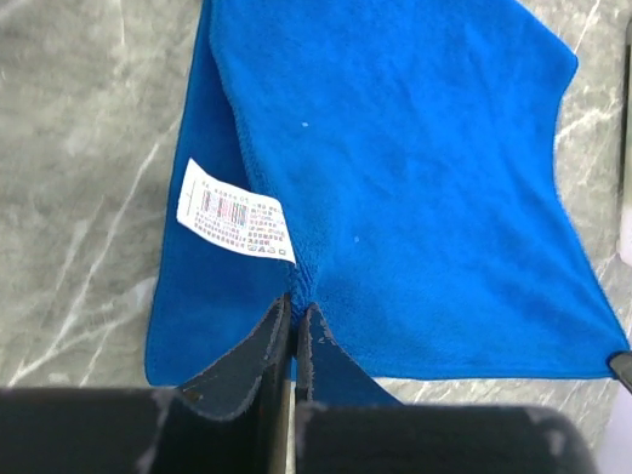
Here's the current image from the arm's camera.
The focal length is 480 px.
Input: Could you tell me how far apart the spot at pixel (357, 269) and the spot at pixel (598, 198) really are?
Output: about 36.6 centimetres
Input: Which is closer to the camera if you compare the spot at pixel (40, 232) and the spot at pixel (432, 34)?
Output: the spot at pixel (40, 232)
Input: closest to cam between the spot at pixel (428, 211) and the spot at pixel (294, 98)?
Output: the spot at pixel (294, 98)
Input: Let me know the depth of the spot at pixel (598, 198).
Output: about 51.1 centimetres
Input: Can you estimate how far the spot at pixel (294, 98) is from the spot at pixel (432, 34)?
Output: about 11.4 centimetres
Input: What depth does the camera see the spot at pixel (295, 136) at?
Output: about 26.8 centimetres
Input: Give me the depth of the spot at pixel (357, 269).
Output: about 28.5 centimetres
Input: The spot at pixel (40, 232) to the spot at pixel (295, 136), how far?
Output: about 13.6 centimetres
